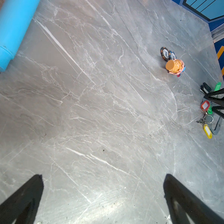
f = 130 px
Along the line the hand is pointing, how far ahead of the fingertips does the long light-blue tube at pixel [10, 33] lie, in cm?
approx. 11.9 centimetres
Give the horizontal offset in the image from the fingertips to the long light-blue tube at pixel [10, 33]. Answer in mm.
left by 113 millimetres
